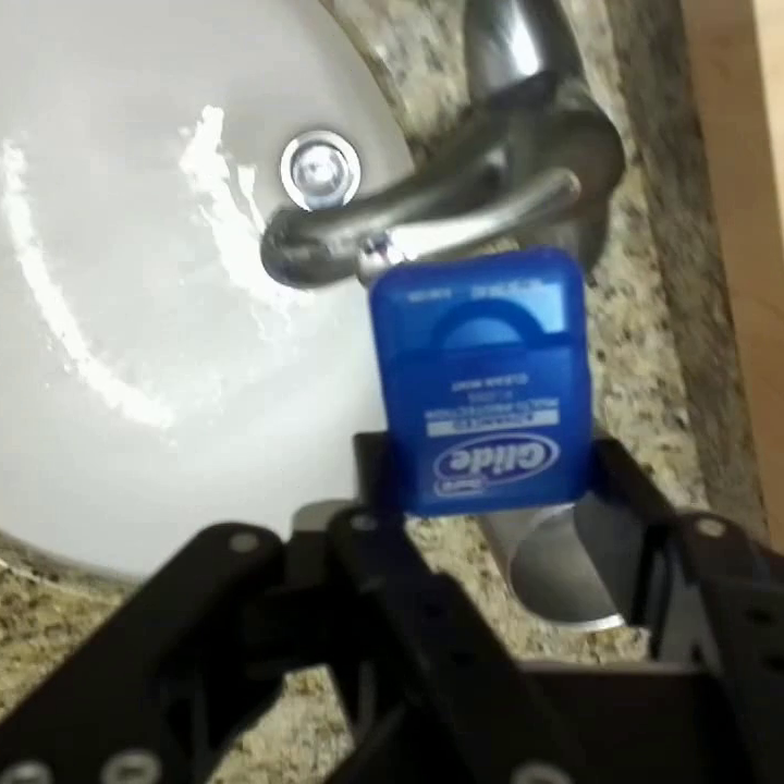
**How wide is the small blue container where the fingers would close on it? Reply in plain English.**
Somewhere near 3.8 cm.

